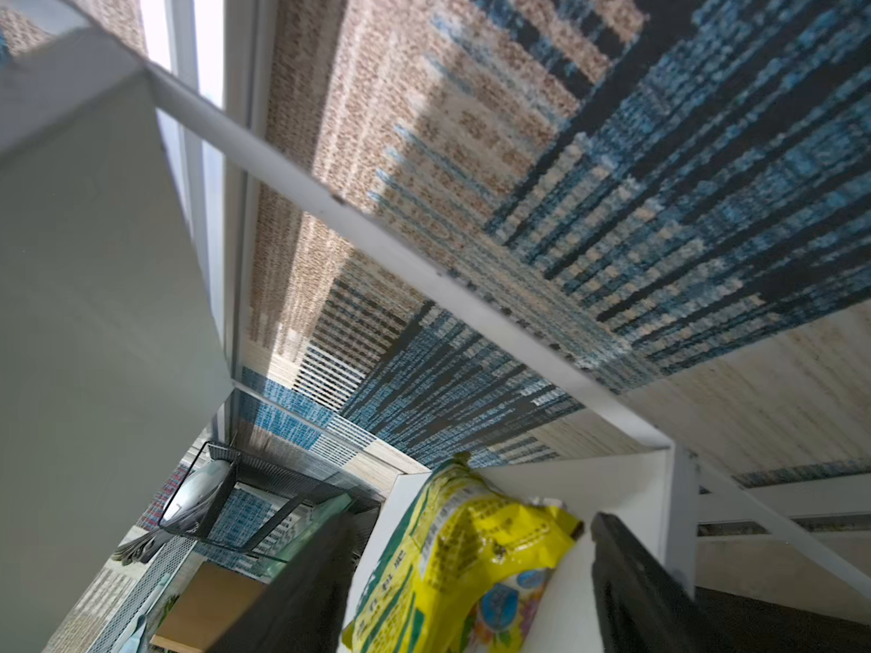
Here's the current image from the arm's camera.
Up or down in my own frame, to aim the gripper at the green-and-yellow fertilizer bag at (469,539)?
down
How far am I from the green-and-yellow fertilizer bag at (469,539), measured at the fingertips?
27mm
